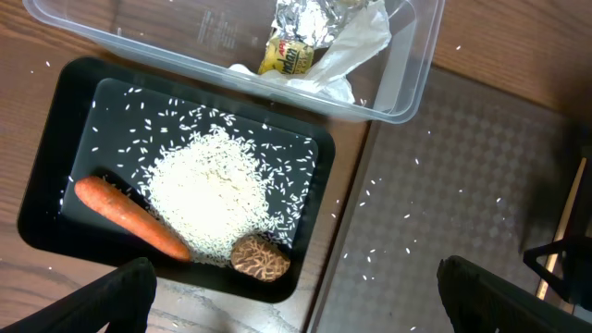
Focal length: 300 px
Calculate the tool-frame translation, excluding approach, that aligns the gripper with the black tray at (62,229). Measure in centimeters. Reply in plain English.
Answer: The sideways and vertical offset from the gripper's axis to the black tray at (62,229) is 25.1 centimetres left and 12.8 centimetres down.
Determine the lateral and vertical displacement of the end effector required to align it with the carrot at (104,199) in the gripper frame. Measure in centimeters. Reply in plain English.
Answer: To line the gripper up with the carrot at (104,199) in its own frame, it should move 19.4 centimetres left and 8.8 centimetres down.
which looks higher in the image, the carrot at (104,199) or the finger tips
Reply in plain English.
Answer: The carrot at (104,199) is higher in the image.
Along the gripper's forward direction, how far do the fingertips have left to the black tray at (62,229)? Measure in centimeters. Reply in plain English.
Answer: Along where the gripper points, the separation between its tips and the black tray is 18.3 centimetres.
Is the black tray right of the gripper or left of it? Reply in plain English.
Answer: Horizontally, the black tray is offset from the gripper to the left.
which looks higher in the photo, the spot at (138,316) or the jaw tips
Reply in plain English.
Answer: The jaw tips are higher in the photo.
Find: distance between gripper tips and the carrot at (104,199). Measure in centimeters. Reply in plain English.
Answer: The carrot is located 28.0 centimetres from the end effector's fingertips.
